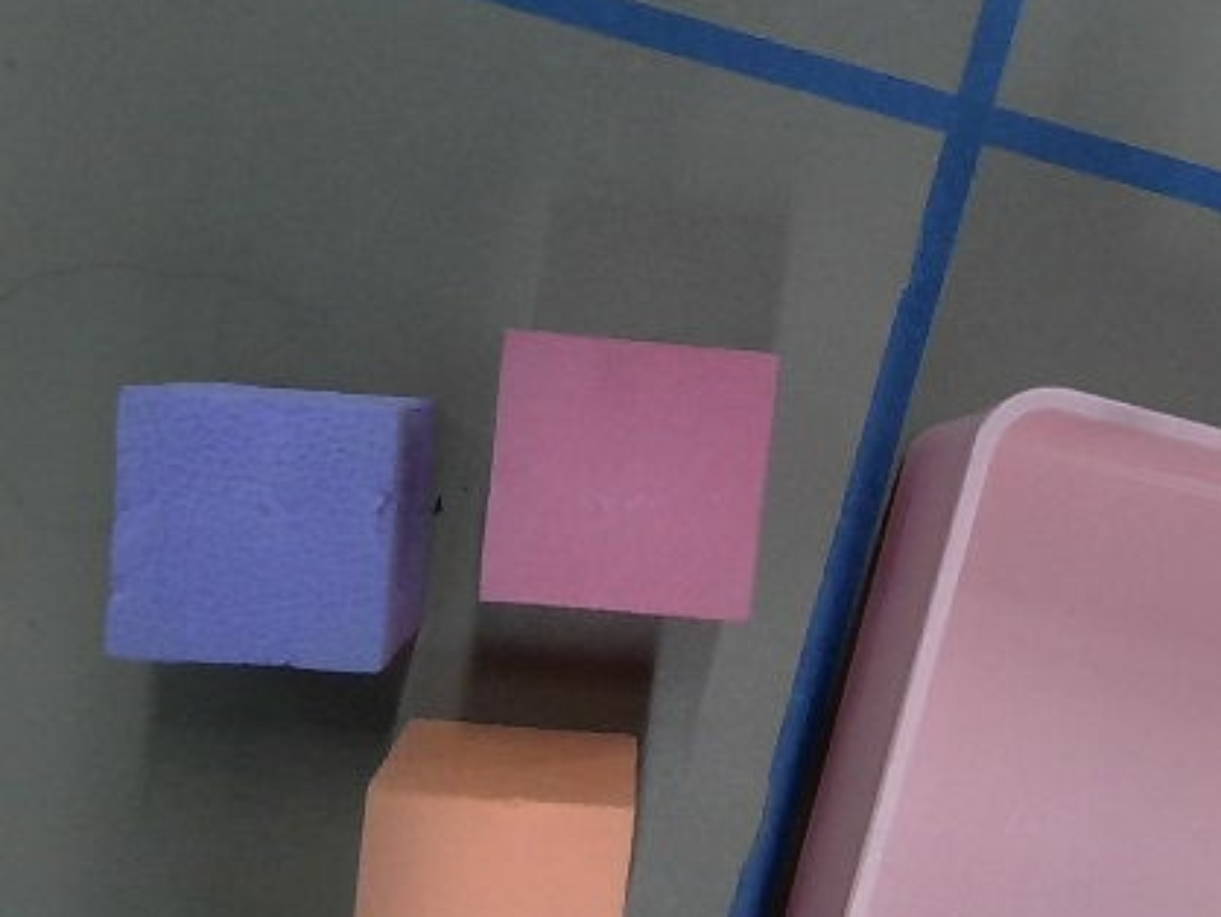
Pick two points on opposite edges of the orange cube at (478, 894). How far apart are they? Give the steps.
Physical span ≈ 5.9 cm
Edge pixels: (357, 884), (624, 906)
Apparent span = √((624 - 357)² + (906 - 884)²) = 268 px
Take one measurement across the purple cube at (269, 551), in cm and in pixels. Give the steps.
Physical span ≈ 5.9 cm
Edge pixels: (263, 663), (278, 389)
Apparent span = √((278 - 263)² + (663 - 389)²) = 274 px
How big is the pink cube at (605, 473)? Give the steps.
Physical span ≈ 5.9 cm
Edge pixels: (493, 464), (764, 488)
Apparent span = √((764 - 493)² + (488 - 464)²) = 272 px
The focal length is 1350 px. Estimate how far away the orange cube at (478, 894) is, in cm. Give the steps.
Distance from the camera = focal length × physical span / apparent span = 1350 × 5.9 / 268 = 29.7 cm
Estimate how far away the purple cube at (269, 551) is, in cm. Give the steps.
Distance from the camera = focal length × physical span / apparent span = 1350 × 5.9 / 274 = 29.1 cm
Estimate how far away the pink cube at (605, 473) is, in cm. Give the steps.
Distance from the camera = focal length × physical span / apparent span = 1350 × 5.9 / 272 = 29.3 cm
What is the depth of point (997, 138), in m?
0.35
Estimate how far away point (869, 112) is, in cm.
35.0
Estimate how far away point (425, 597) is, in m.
0.35
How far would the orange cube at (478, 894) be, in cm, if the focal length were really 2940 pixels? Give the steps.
Distance from the camera = focal length × physical span / apparent span = 2940 × 5.9 / 268 = 64.7 cm
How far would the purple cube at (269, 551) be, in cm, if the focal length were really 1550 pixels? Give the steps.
Distance from the camera = focal length × physical span / apparent span = 1550 × 5.9 / 274 = 33.4 cm
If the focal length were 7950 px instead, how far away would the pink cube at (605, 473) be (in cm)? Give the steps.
Distance from the camera = focal length × physical span / apparent span = 7950 × 5.9 / 272 = 172.4 cm
